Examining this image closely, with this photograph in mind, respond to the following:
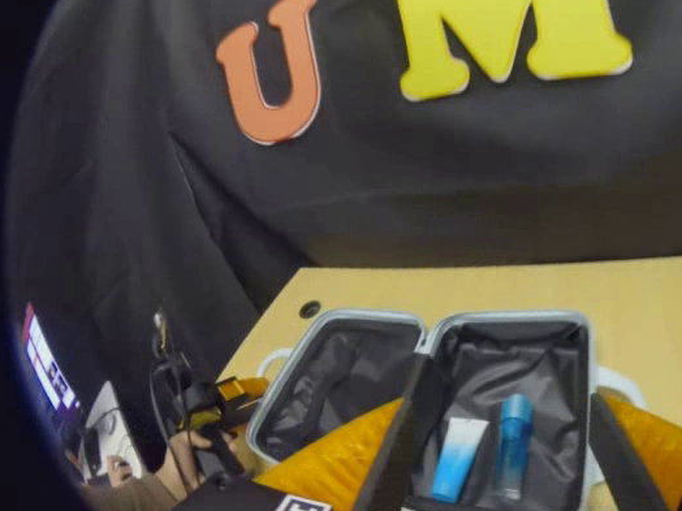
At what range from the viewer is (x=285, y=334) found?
2.824 ft

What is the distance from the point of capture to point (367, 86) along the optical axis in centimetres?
70.7

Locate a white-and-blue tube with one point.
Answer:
(457, 440)

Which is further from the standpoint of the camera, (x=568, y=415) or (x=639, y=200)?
(x=639, y=200)

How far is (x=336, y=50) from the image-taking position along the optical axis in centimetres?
69.3

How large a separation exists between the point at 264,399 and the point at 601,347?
51.1cm

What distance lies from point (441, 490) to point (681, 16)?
79.2cm

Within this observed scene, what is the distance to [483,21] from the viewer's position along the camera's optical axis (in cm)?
53.4

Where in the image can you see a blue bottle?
[513,427]

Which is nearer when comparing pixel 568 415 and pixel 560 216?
pixel 568 415

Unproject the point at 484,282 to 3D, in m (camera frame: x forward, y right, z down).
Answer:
(0.739, 0.258, 0.055)

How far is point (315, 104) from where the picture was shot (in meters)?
0.784

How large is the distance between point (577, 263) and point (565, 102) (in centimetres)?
32.6

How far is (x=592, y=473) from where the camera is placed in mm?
341

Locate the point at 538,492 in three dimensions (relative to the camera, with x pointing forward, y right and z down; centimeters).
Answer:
(37.1, 19.4, 30.3)

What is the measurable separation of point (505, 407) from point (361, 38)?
2.271 ft

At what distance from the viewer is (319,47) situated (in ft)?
2.309

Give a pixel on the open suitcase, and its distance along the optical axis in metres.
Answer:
(509, 319), 0.548 metres

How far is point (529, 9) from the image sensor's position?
0.489 meters
